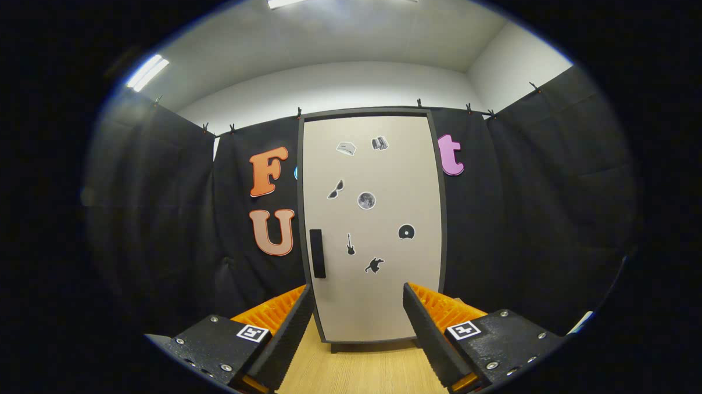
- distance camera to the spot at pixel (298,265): 996 mm
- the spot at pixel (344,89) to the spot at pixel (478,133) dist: 1046 mm
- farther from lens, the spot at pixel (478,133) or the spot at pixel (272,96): the spot at pixel (272,96)
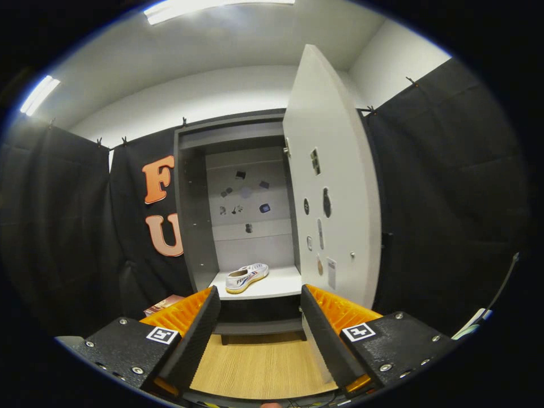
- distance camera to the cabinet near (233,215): 779 mm
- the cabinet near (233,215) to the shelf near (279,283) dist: 374 mm
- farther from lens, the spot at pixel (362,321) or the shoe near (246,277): the shoe near (246,277)
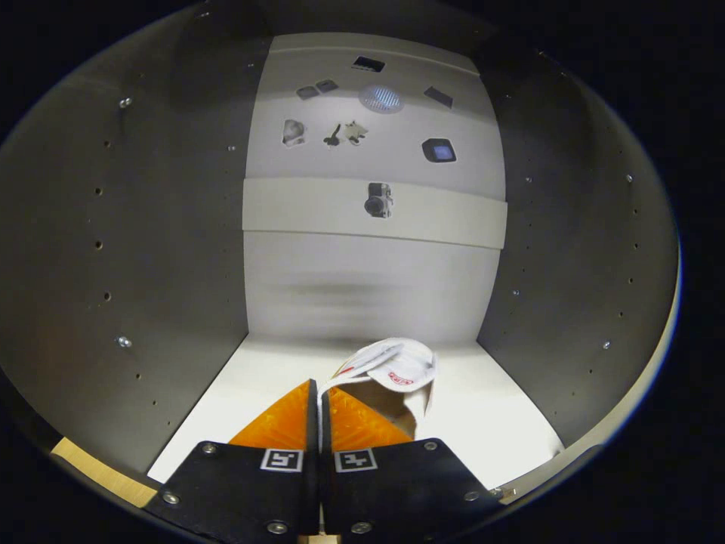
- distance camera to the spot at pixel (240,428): 145 mm
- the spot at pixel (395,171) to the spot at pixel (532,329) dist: 259 mm
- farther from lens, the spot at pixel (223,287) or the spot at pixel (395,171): the spot at pixel (395,171)
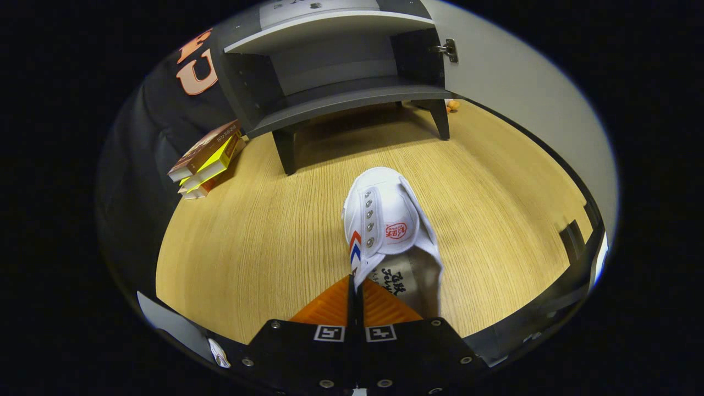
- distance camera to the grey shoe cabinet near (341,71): 421 mm
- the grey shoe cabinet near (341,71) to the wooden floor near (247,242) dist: 601 mm
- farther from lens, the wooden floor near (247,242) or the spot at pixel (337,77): the spot at pixel (337,77)
